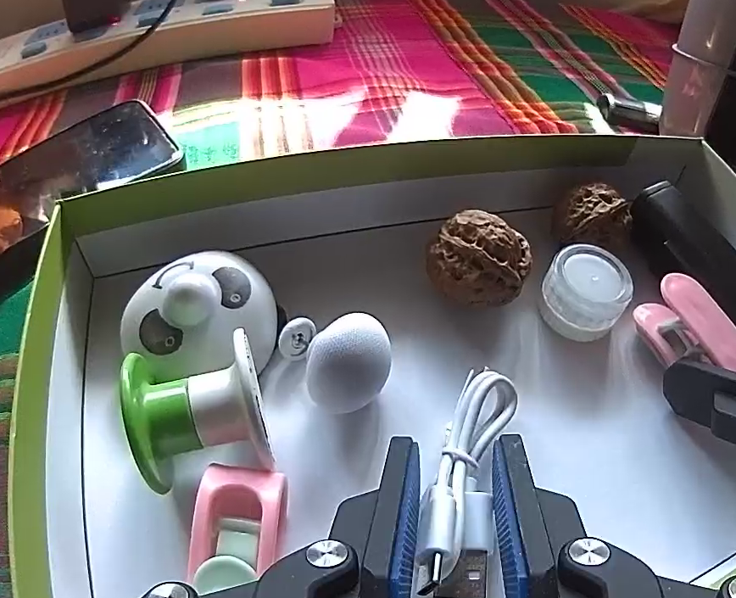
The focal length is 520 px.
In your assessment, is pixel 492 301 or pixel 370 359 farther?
pixel 492 301

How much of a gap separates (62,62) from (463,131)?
24.1 centimetres

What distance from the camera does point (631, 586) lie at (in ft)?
0.203

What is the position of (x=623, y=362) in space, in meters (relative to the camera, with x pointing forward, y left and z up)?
(0.148, -0.079, -0.020)

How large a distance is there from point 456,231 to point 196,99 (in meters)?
0.171

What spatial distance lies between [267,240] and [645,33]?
403mm

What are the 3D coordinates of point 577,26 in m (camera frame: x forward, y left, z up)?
(0.356, -0.160, 0.223)

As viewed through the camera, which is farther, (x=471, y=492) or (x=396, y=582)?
(x=471, y=492)

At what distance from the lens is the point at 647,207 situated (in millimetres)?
161

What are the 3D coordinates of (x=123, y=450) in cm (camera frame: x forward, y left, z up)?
(12.6, 6.7, -3.9)

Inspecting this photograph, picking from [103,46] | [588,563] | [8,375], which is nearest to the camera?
[588,563]

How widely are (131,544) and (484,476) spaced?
9.1 cm

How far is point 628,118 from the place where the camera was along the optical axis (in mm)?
247

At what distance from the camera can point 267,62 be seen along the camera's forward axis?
0.267 metres

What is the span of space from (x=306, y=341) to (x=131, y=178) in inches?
4.02

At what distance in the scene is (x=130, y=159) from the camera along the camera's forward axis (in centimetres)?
19.2

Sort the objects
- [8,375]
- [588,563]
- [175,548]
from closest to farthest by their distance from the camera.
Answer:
1. [588,563]
2. [175,548]
3. [8,375]

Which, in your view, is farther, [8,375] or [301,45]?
[301,45]

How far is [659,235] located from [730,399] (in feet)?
0.221

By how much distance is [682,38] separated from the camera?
19.1cm

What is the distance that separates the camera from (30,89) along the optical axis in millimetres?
256

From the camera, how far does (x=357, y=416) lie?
0.445ft

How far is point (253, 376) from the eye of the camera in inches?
4.28
